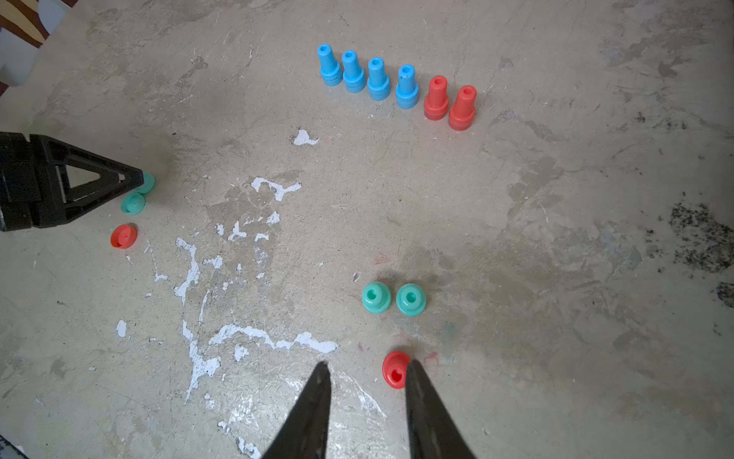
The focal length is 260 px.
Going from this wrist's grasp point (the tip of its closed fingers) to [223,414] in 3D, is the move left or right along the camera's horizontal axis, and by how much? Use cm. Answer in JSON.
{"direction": "left", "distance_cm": 12.9}

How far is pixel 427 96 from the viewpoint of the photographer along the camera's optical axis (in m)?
0.28

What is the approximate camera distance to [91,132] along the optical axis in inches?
14.57

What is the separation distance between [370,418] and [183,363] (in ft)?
0.61

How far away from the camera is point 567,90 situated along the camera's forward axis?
10.91 inches

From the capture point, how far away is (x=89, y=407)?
9.98 inches

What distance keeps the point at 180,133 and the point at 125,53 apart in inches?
8.34

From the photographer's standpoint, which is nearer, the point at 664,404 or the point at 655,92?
the point at 664,404

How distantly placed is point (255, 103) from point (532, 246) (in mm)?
356

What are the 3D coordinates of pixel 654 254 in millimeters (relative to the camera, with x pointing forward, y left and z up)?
(219, -246, -21)

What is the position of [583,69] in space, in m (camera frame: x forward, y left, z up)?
(0.281, -0.238, 0.161)

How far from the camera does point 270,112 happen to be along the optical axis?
13.02 inches

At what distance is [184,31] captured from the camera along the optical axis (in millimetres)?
409

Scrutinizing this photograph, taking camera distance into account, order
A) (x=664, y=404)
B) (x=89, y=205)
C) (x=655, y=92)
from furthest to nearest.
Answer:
1. (x=655, y=92)
2. (x=89, y=205)
3. (x=664, y=404)

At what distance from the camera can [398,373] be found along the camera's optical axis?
19.6 centimetres

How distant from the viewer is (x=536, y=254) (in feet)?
0.77

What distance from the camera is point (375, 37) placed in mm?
342

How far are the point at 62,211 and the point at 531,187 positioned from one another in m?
0.41

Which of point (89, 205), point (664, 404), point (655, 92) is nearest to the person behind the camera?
point (664, 404)

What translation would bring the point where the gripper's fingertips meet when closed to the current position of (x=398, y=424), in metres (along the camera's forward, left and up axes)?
(0.116, -0.027, -0.099)

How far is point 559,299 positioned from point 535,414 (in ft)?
0.29

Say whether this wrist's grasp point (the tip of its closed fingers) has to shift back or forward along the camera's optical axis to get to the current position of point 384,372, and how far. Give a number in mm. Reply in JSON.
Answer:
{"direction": "forward", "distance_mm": 104}

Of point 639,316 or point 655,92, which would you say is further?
point 655,92

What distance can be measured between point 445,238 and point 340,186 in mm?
121

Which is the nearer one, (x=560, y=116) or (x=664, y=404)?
(x=664, y=404)

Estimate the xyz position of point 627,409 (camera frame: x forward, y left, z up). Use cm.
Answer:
(19.2, -19.5, -12.6)

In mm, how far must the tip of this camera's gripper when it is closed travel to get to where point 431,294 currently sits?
154
